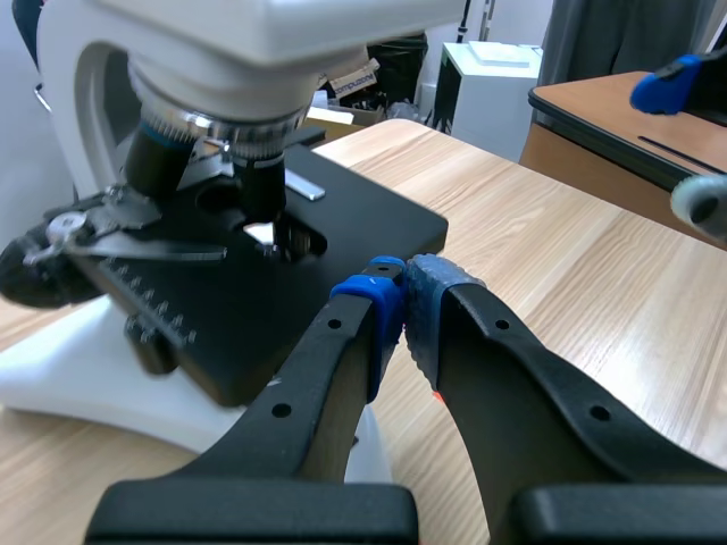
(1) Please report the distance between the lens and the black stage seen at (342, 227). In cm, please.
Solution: about 21.5 centimeters
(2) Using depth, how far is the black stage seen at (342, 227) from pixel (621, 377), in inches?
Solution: about 12.5 inches
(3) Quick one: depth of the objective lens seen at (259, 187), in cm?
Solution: about 18.9 centimeters
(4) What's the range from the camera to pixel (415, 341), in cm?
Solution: about 12.8 centimeters
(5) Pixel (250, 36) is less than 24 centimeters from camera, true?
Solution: yep
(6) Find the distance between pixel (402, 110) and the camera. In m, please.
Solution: about 2.349 meters
